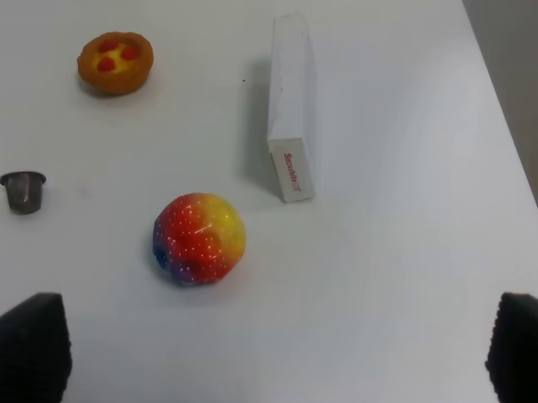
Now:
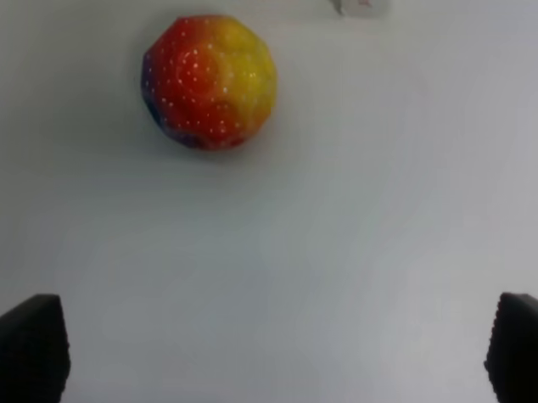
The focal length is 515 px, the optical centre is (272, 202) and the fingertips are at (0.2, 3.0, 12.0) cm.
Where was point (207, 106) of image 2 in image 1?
[199, 237]
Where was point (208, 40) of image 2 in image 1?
[197, 200]
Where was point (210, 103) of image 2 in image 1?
[200, 235]
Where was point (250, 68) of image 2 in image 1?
[226, 214]
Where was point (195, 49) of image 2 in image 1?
[189, 205]
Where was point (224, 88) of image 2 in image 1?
[209, 224]
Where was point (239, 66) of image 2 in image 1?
[218, 212]
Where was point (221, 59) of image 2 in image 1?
[207, 208]
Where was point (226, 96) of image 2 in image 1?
[211, 229]
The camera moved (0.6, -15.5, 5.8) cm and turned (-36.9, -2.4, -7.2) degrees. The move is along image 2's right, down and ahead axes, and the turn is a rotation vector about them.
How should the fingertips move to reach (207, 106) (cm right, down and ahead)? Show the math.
Match in image 1: (199, 237)
Lens distortion: small
Without the rotation = (199, 237) rotated by (36.9, 2.4, 7.2) degrees = (229, -142)
Parallax in y = -142 - 106 = -248 px
Pixels from centre = -142 - 202 = -344 px
Depth = (focal length * move down - pixels from centre * move ahead) / parallax = (515 * (-15.5) - (-344) * 5.8) / (-248) = (-7982.5 - (-1995.2)) / (-248) = -5987.3 / (-248) = 24.1 cm
Right of the camera = (x - centre x) * depth / focal length = (207 - 272) * 24.1 / 515 = -3.0 cm
Down from the camera = (y - centre y) * depth / focal length = (106 - 202) * 24.1 / 515 = -4.5 cm
From the fingertips = (right, down, depth) - fingertips = (-3.0, -4.5, 24.1) - (0.2, 3.0, 12.0) = (-3.2, -7.5, 12.1) cm
Between the fingers? no
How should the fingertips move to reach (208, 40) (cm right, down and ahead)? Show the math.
Match in image 1: (197, 200)
Lens distortion: small
Without the rotation = (197, 200) rotated by (36.9, 2.4, 7.2) degrees = (229, -197)
Parallax in y = -197 - 40 = -237 px
Pixels from centre = -197 - 202 = -399 px
Depth = (focal length * move down - pixels from centre * move ahead) / parallax = (515 * (-15.5) - (-399) * 5.8) / (-237) = (-7982.5 - (-2314.2)) / (-237) = -5668.3 / (-237) = 23.9 cm
Right of the camera = (x - centre x) * depth / focal length = (208 - 272) * 23.9 / 515 = -3.0 cm
Down from the camera = (y - centre y) * depth / focal length = (40 - 202) * 23.9 / 515 = -7.5 cm
From the fingertips = (right, down, depth) - fingertips = (-3.0, -7.5, 23.9) - (0.2, 3.0, 12.0) = (-3.2, -10.5, 11.9) cm
Between the fingers? no
